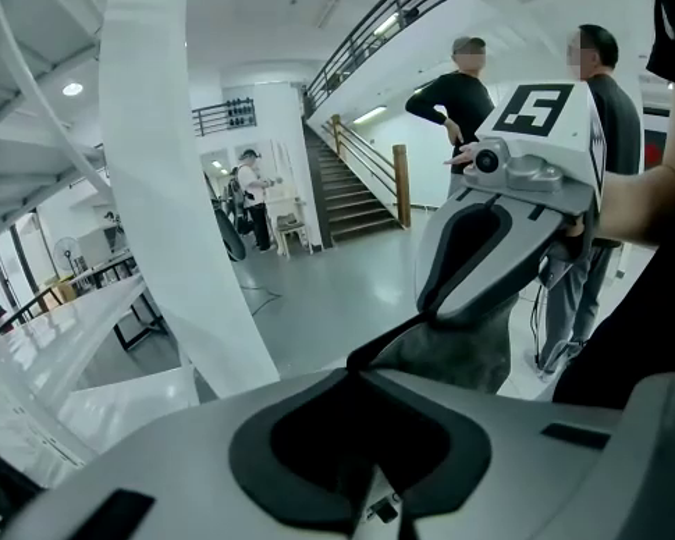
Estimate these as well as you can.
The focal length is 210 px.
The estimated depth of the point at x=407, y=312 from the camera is 58 inches.
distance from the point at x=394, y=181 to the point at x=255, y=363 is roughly 141 inches
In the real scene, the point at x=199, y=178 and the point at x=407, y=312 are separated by 56 inches, point to point.
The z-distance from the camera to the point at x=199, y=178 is 20 inches.
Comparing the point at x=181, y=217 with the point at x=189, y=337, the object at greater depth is the point at x=189, y=337.
